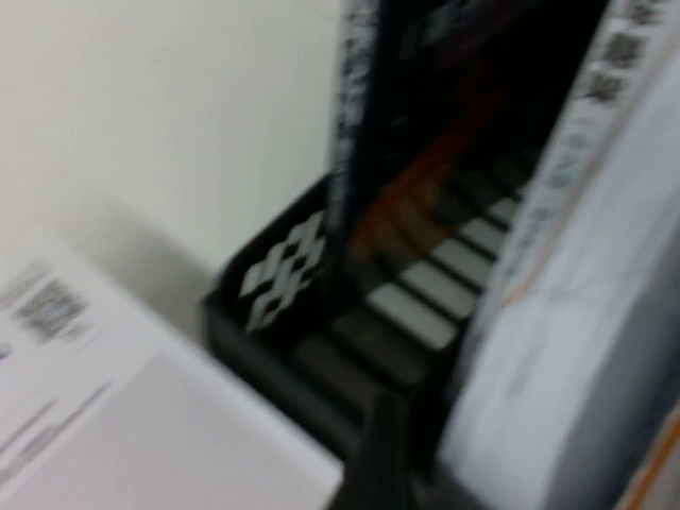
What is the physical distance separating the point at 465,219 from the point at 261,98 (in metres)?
0.151

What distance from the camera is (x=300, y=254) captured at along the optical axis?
0.887 ft

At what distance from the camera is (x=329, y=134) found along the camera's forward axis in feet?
1.271

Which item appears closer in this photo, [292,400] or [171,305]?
[292,400]

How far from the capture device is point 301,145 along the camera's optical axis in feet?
1.254

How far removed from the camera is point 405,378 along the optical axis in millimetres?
298

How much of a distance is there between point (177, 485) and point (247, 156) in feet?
0.670

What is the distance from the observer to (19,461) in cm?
23.0

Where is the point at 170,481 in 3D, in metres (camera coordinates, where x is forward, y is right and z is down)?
(0.229, -0.059, 0.075)

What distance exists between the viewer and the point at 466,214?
335mm

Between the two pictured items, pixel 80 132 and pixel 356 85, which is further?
pixel 80 132

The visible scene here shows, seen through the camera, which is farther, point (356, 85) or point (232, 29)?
point (232, 29)

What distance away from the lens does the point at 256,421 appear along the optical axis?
24.2 cm

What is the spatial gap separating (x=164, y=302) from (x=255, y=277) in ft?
0.302

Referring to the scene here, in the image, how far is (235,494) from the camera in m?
0.228

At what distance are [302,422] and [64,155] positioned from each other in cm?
23.0

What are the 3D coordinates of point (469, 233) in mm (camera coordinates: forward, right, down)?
(341, 69, -19)

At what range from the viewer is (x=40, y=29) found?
1.373 feet

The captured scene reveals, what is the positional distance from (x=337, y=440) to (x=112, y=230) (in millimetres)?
188

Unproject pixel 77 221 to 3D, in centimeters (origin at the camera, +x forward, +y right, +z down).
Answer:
(34.8, -14.0, -2.5)

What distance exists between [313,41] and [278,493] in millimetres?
300
